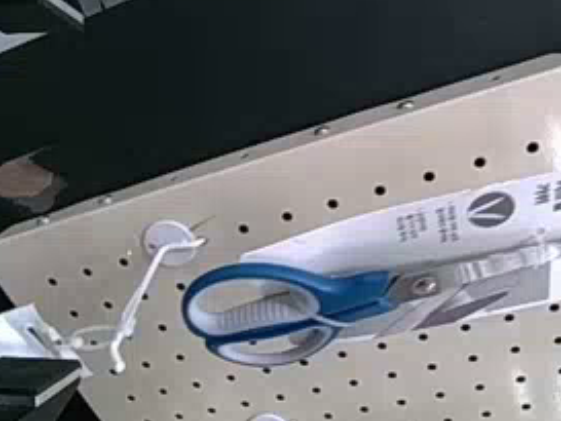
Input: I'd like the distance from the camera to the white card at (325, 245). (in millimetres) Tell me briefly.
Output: From the viewpoint of this photo, the white card at (325, 245) is 174 mm away.
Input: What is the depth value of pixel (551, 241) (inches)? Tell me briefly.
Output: The camera is separated from pixel (551, 241) by 6.7 in.
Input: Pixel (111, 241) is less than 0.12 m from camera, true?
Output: No
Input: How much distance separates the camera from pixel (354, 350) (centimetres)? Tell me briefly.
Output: The depth of pixel (354, 350) is 31.7 cm.
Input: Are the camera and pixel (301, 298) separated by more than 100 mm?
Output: Yes
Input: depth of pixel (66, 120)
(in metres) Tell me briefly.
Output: The distance from the camera to pixel (66, 120) is 0.291 m.
